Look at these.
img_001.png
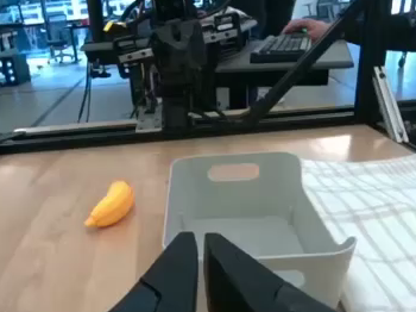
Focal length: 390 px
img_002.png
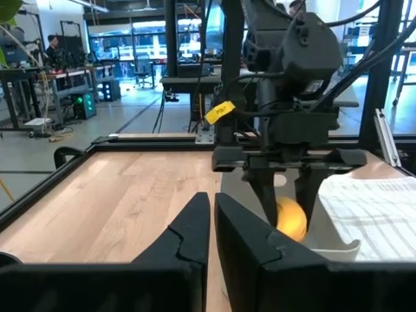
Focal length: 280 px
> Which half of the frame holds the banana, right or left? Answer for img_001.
Left.
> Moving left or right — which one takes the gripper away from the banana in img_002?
Left.
